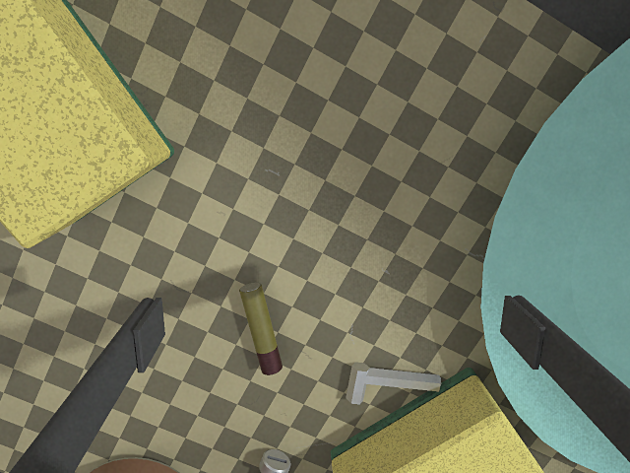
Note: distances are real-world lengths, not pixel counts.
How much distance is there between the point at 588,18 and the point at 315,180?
0.130 m

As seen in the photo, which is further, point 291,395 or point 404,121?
point 291,395

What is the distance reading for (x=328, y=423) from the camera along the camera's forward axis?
239 millimetres

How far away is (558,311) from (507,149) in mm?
81

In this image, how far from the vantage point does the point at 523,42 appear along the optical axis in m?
0.192

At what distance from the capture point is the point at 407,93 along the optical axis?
0.194m

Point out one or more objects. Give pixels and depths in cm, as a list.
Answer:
- battery (261, 328): 21.0 cm
- hex key (387, 379): 22.4 cm
- sponge (20, 106): 14.9 cm

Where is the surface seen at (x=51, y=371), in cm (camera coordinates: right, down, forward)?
(-12.9, 6.6, 22.2)

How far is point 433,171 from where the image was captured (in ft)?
0.671

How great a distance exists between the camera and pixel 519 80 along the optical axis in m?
0.196

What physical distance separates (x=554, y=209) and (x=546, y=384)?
8.5cm

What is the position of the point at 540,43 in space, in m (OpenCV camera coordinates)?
(0.093, -0.079, 0.192)

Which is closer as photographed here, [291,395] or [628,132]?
[628,132]

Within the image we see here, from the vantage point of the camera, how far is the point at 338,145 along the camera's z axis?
0.199 metres

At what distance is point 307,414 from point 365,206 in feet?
0.368

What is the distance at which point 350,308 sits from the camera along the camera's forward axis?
8.70 inches

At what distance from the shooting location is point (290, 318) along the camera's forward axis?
22.1 cm
